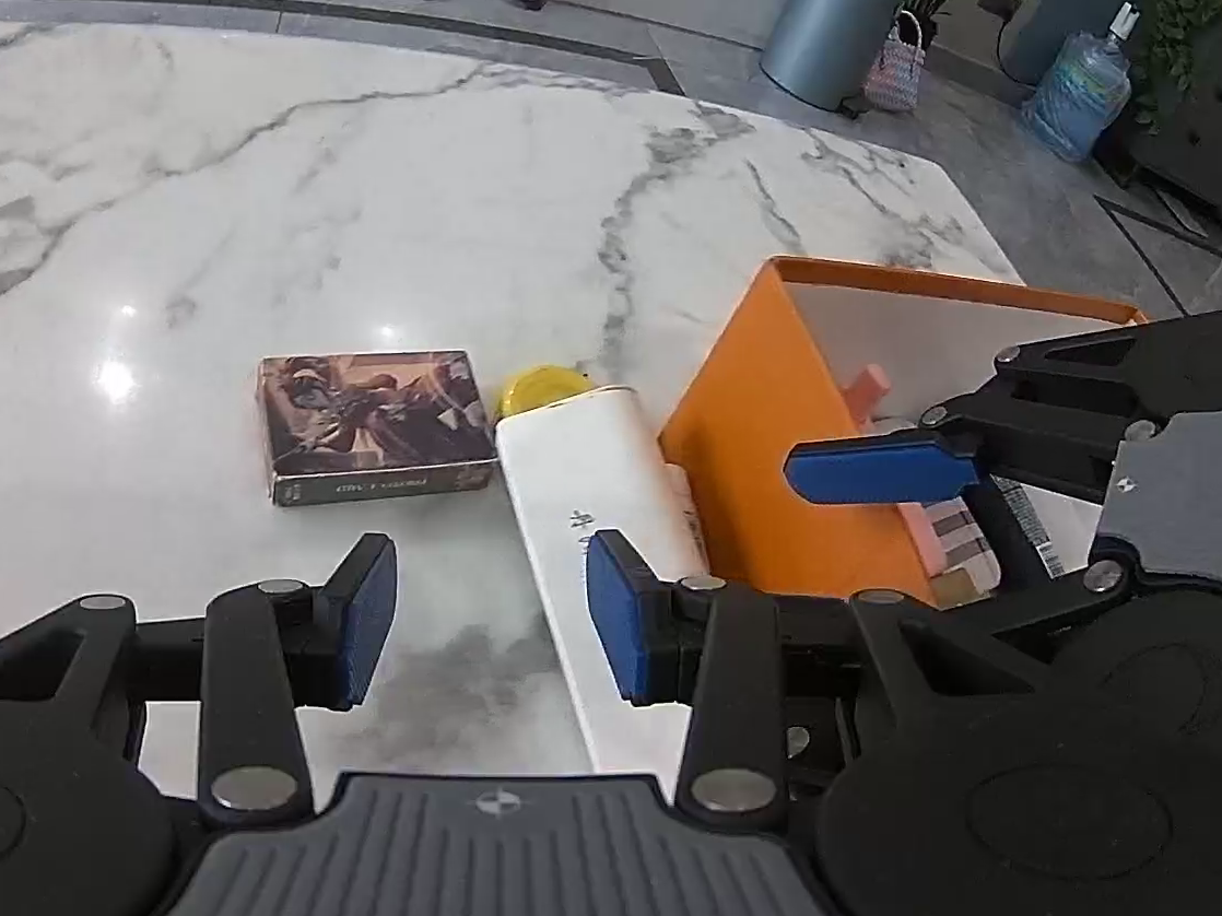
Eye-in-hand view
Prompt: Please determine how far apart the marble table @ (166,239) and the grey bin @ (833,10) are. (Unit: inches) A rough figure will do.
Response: 65 in

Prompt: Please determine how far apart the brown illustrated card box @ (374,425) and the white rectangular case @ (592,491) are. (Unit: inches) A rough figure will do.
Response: 3 in

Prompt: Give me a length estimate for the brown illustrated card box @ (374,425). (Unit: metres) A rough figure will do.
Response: 0.09 m

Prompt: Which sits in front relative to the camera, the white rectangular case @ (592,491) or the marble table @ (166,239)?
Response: the white rectangular case

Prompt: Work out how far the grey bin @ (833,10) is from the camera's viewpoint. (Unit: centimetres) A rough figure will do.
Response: 156 cm

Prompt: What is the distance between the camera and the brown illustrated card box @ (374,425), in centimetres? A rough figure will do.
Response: 31 cm

